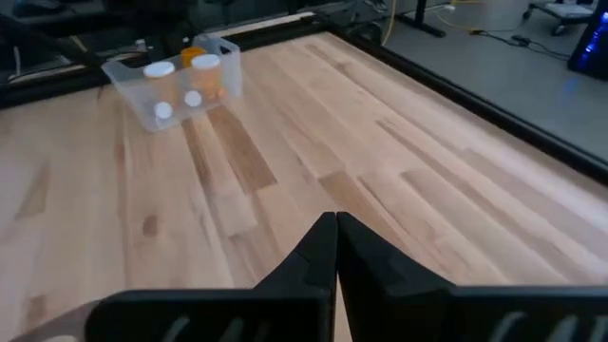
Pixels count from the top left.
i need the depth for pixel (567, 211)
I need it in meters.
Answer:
Roughly 0.324 meters.
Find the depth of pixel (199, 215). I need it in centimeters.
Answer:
Roughly 35.2 centimeters.
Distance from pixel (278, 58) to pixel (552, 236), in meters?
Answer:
Roughly 0.575 meters.
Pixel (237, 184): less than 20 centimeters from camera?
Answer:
Nope.
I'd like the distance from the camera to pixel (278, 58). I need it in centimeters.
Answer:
Roughly 67.4 centimeters.
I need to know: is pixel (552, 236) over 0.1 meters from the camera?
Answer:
Yep.
